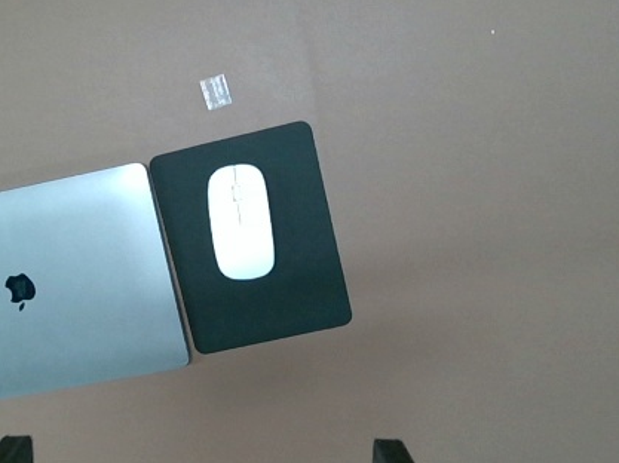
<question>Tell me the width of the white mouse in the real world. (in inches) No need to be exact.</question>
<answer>2 inches</answer>
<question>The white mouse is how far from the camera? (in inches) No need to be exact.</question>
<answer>22 inches</answer>
